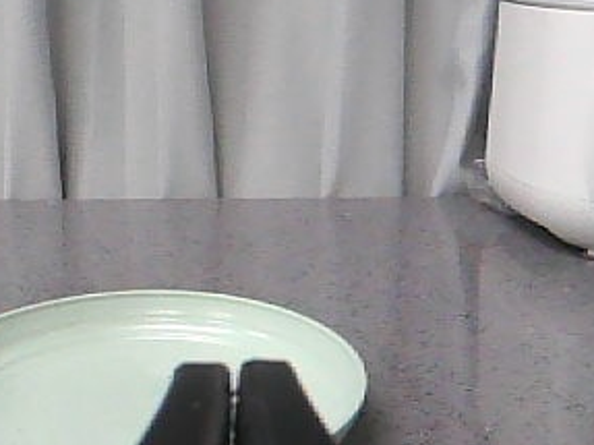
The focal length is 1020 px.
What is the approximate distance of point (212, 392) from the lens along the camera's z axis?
10.7 cm

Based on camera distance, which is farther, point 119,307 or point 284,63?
point 284,63

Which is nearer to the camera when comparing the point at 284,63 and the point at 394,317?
the point at 394,317

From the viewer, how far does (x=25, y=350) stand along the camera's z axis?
496 mm

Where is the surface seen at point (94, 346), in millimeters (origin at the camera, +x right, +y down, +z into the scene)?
(-100, 61, 506)

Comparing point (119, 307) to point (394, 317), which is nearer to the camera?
point (119, 307)

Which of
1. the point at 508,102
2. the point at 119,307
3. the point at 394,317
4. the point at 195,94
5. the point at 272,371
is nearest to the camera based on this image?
the point at 272,371

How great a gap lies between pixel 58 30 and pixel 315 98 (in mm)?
214

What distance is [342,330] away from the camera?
0.570 metres

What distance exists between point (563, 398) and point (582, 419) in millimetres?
22

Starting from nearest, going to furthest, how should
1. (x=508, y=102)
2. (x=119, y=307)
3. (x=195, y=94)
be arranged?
(x=119, y=307)
(x=508, y=102)
(x=195, y=94)

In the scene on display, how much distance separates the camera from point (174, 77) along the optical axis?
0.812m

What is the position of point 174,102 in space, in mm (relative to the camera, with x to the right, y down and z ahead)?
(-98, -96, 819)

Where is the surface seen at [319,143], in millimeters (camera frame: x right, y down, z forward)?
(19, -65, 848)

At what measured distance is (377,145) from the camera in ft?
2.783

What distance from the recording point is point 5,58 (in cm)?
80.9

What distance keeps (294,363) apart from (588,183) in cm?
27.6

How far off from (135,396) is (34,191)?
40.8 centimetres

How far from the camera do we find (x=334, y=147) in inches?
33.22

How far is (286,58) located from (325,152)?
0.272ft

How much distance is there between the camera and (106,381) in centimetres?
47.6

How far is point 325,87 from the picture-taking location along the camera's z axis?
0.835m

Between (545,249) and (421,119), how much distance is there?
17.8 centimetres
